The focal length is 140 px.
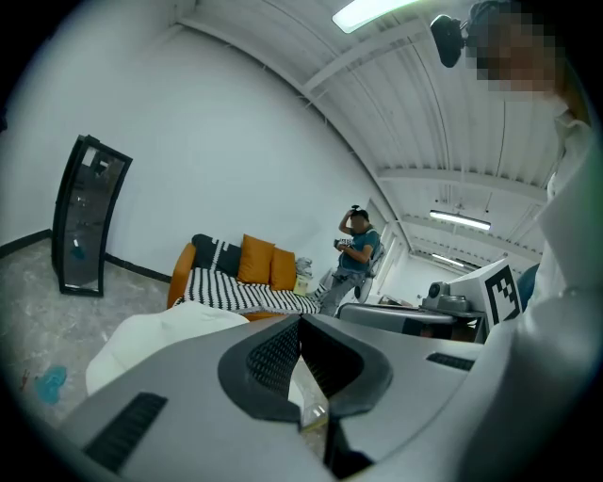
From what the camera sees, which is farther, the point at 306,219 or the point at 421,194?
the point at 421,194

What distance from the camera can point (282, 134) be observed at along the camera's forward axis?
1481 mm

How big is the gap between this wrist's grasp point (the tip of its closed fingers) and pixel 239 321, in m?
0.68

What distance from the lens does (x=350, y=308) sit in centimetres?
12.2

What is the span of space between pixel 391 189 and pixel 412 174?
3.072 ft

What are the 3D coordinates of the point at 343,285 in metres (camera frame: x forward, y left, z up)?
(1.567, -0.486, -0.513)

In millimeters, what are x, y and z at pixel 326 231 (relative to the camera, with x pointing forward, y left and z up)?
(2220, -397, 167)

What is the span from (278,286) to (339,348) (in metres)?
1.58

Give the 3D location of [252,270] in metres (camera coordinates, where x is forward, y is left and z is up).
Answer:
(1.403, 0.510, -0.301)

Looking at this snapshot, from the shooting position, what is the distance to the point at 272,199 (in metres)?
1.64

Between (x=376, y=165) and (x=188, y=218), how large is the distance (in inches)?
117.29

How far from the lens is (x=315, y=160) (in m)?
1.82

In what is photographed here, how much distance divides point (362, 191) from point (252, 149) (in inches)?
81.38

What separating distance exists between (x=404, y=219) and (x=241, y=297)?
4.22m

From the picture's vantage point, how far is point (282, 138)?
1501 mm

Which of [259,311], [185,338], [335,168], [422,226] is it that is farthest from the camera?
[422,226]

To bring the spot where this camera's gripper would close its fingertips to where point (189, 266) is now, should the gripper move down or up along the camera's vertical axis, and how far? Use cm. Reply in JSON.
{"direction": "down", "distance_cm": 14.0}

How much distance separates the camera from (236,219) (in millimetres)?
1474

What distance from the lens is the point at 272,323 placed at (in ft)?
0.29

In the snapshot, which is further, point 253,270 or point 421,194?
point 421,194

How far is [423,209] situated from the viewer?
270.5 centimetres

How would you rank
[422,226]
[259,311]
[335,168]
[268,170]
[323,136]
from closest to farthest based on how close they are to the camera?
[259,311] < [268,170] < [323,136] < [335,168] < [422,226]

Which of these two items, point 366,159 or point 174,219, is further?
point 366,159

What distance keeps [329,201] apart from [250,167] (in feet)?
4.08

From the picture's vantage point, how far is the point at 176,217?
1126 mm

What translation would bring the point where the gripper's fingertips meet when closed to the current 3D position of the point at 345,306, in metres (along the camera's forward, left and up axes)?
(0.016, -0.034, -0.009)

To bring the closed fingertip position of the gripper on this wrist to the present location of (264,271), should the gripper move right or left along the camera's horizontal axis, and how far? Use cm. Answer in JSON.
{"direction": "left", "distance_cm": 41.4}
